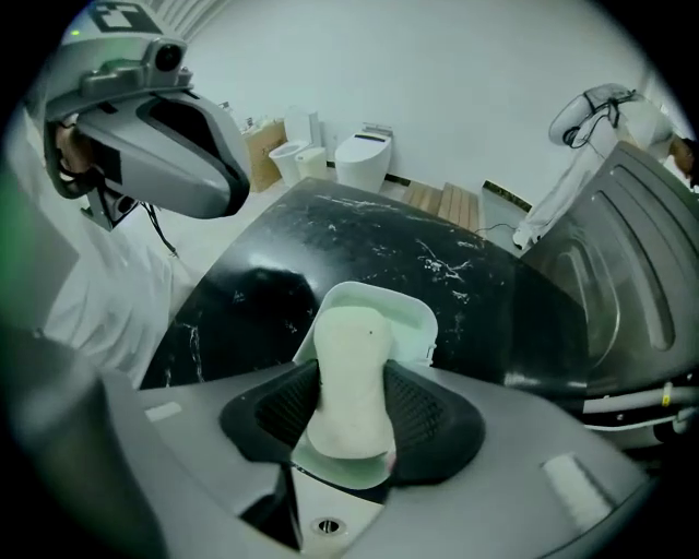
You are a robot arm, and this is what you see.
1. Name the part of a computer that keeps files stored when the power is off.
The storage drive
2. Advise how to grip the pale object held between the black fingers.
Hold it gently around its narrow middle with even pressure from both sides, since it could be slippery.
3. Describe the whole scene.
A wide-angle view looks past a gripper toward a glossy black surface with white veins, in a room with pale walls. Another grey gripper-like device with a camera is at the upper left, and a dark grey panel stands on the right. White toilets and a cardboard box are in the background.
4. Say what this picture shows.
A gripper with black textured fingers holds a pale, rounded bar-like object over a light green dish on a dark marble-patterned surface.
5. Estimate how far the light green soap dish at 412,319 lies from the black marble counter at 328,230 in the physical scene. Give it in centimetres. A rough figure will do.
That's roughly 12 cm.
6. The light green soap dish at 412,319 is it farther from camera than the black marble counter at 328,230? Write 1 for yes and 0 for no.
0
